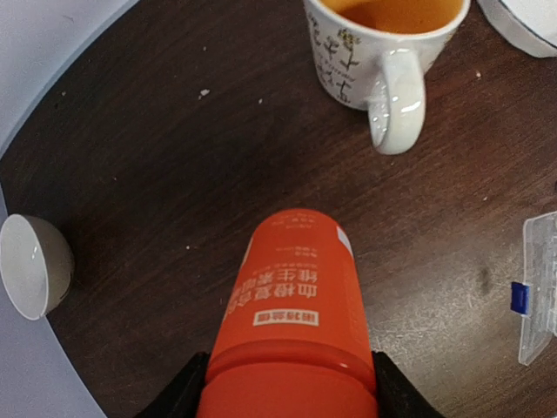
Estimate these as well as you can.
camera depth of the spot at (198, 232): 25.3 cm.
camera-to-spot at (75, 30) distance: 25.7 cm.
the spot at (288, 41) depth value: 23.1 cm.
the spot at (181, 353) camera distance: 26.4 cm.
